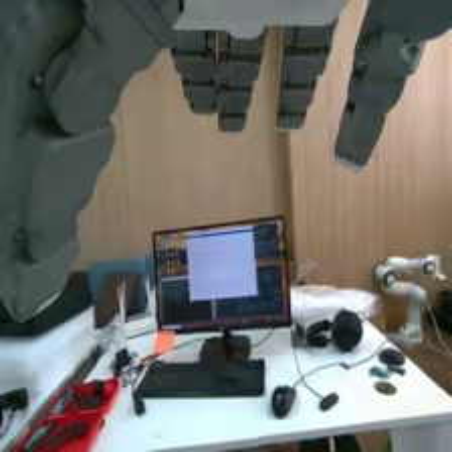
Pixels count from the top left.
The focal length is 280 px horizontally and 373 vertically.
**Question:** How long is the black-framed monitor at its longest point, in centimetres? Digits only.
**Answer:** 52.5

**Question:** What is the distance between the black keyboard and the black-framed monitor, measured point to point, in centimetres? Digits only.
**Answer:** 29.9

